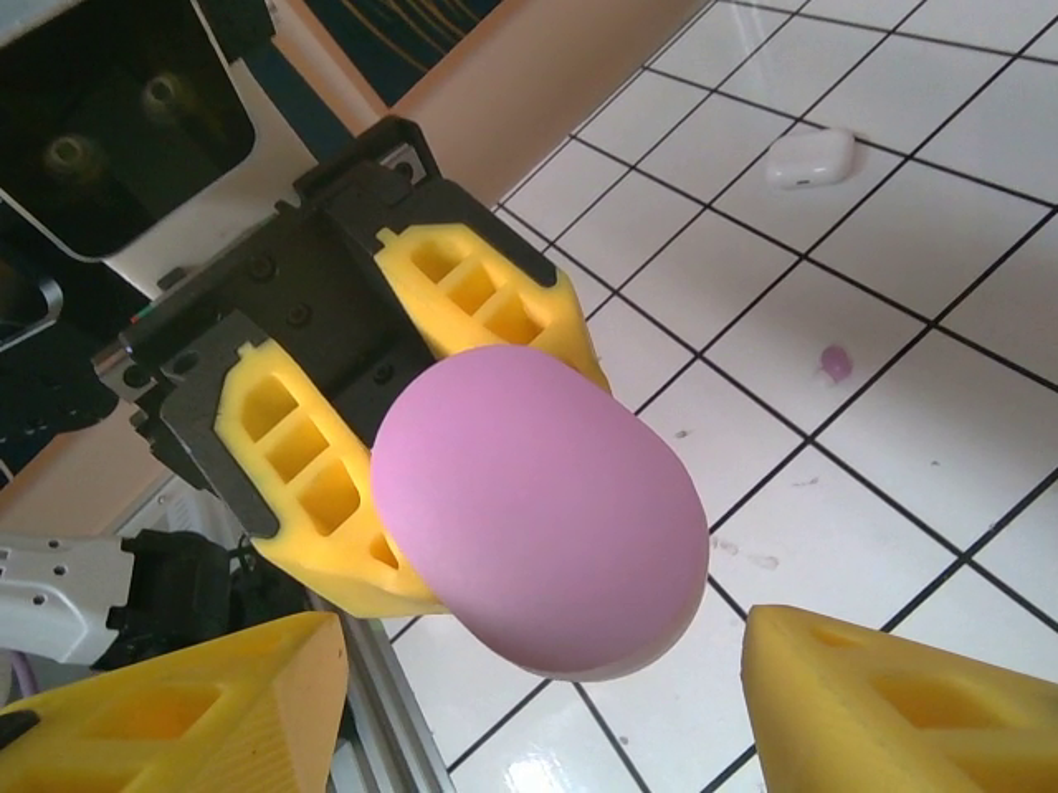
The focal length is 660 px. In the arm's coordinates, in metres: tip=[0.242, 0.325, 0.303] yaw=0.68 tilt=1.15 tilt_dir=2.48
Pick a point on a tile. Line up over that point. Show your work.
Tile: pixel (953, 433)
Where the gripper would land: (543, 644)
Gap right in the image ≈ 0.110 m
Gap up in the image ≈ 0.166 m
Image right, in the arm's axes = (cos(yaw), sin(yaw)) = (cos(0.68), sin(0.68)) = (0.778, 0.629)
Image up, in the arm's axes = (-sin(yaw), cos(yaw)) = (-0.629, 0.778)
Move = gap right * image right + gap up * image up = 0.110 * (0.778, 0.629) + 0.166 * (-0.629, 0.778) = (-0.019, 0.198) m
New position = tip + move = (0.242, 0.325) + (-0.019, 0.198) = (0.223, 0.523) m
Length of the move = sqrt((-0.019)^2 + 0.198^2) = 0.199 m
Already lined up (within 0.02 m)? 0.199 >= 0.02, so no
